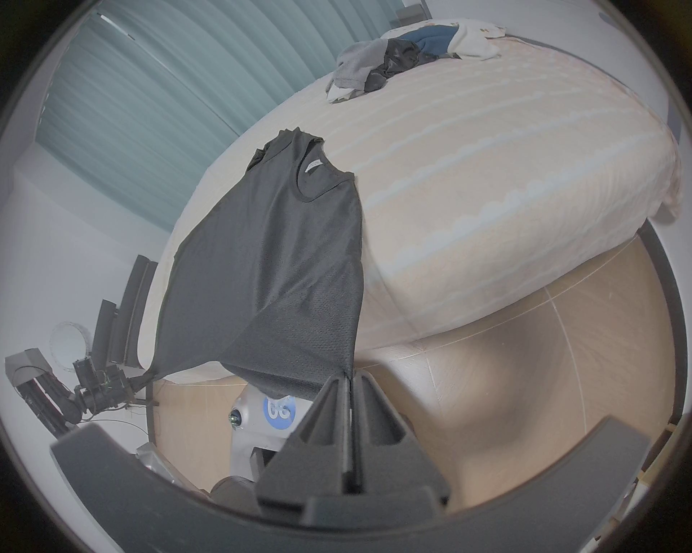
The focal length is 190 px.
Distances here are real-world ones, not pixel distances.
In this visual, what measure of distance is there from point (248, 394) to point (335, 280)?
1.398ft

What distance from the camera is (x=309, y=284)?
0.168 m

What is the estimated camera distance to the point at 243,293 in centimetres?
22.8

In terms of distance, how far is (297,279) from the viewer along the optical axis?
18.0 cm

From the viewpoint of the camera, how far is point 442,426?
1.242 feet

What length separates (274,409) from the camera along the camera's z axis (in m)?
0.327

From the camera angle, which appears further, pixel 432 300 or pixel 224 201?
pixel 224 201

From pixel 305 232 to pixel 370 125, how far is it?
22.9 cm

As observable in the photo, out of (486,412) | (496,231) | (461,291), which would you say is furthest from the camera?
(486,412)

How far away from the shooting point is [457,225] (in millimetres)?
142

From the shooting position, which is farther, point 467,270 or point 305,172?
point 305,172

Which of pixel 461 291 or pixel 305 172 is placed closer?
pixel 461 291

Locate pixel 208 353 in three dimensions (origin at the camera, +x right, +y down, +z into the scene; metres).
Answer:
(-0.209, 0.116, 0.232)

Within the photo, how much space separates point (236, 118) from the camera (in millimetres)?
1107

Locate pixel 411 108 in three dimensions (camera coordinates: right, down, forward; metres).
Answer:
(0.107, -0.278, 0.233)

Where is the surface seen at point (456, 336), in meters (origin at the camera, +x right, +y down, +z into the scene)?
(0.310, 0.165, 0.465)

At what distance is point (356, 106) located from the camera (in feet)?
1.057

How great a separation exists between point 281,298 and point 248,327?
6.2 centimetres

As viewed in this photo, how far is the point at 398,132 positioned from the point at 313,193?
0.503 ft

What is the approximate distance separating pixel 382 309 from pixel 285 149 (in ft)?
1.212

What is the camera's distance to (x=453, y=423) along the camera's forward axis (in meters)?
0.367

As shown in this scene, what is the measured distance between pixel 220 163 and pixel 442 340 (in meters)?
1.379

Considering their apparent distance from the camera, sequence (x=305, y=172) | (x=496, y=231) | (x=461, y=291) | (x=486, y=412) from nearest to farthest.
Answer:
(x=496, y=231)
(x=461, y=291)
(x=305, y=172)
(x=486, y=412)
